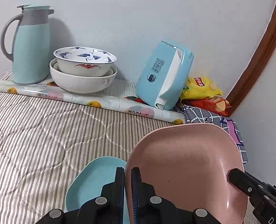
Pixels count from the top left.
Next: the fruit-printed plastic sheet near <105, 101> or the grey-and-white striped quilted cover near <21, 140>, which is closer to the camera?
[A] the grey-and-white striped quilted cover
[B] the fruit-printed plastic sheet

A

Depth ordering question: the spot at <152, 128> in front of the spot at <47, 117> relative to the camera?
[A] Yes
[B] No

B

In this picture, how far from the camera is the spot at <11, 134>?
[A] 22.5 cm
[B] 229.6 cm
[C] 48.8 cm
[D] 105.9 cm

A

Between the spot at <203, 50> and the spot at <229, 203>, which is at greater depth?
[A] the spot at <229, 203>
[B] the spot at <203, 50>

B

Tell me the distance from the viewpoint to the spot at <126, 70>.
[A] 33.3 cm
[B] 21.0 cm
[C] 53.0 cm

C

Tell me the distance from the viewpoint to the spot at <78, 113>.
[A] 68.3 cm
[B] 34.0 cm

B

